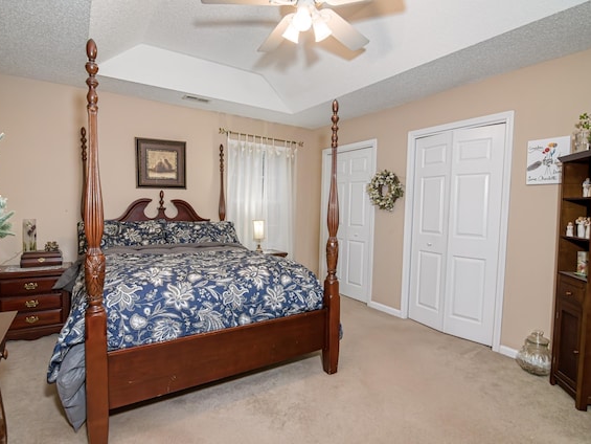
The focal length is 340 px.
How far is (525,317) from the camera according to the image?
3037mm

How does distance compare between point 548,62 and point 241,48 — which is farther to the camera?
point 241,48

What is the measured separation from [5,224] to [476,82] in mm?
3818

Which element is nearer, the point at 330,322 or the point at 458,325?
the point at 330,322

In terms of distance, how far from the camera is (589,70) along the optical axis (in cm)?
266

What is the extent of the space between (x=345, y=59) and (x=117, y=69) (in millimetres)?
2312

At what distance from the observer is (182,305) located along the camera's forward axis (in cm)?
204

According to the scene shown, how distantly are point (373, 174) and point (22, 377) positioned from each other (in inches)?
161

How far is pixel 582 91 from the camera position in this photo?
2696 millimetres

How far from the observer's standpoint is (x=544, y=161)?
289 centimetres

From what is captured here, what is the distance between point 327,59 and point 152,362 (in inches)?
126

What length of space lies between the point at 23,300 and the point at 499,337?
4434 mm

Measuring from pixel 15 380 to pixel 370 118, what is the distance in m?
4.48

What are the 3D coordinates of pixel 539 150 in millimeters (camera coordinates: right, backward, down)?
(2067, -2925, -609)

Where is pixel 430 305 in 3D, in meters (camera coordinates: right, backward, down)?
(1.51, -3.83, 0.93)

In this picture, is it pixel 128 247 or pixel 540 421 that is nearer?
pixel 540 421

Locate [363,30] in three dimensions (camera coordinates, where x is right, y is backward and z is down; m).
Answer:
(0.60, -3.00, -1.69)

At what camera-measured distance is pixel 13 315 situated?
1.55 m

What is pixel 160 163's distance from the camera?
4185 millimetres

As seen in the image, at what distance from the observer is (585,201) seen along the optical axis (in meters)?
2.63

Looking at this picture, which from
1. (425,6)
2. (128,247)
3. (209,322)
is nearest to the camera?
(209,322)

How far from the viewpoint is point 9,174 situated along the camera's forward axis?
3415mm

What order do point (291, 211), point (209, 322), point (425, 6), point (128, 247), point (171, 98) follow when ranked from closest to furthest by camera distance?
point (209, 322)
point (425, 6)
point (128, 247)
point (171, 98)
point (291, 211)
